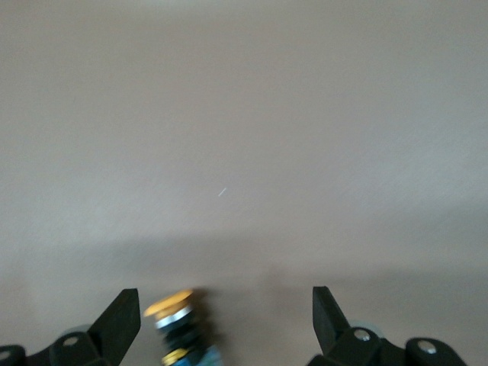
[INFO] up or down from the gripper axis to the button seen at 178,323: down
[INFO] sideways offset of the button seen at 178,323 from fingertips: 4.2 cm left
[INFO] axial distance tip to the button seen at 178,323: 6.6 cm
